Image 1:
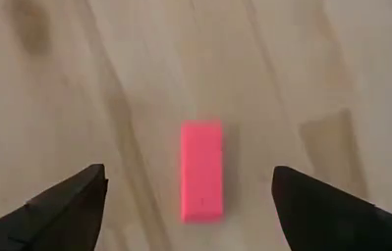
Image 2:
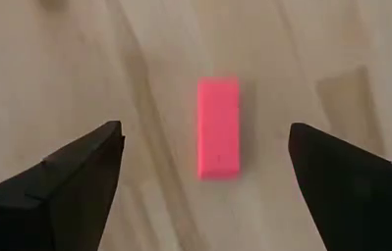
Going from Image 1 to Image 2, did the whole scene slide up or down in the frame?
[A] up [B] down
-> [A]
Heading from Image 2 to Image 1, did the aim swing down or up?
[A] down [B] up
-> [B]
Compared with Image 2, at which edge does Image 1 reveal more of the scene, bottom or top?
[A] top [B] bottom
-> [A]
